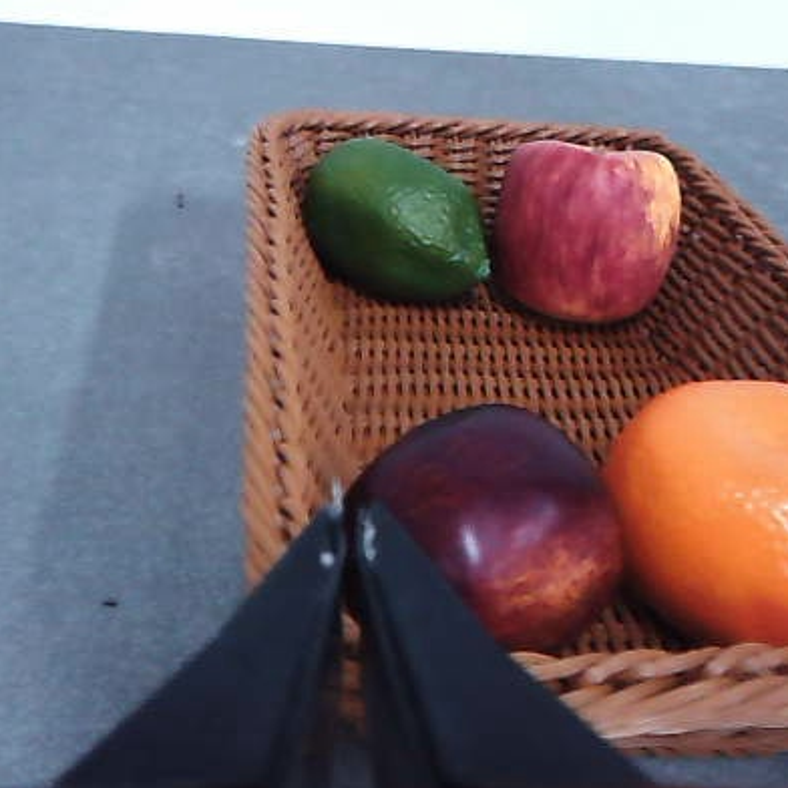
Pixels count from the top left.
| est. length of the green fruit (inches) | 3.2 |
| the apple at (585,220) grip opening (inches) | 2.7 |
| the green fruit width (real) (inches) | 2.2 |
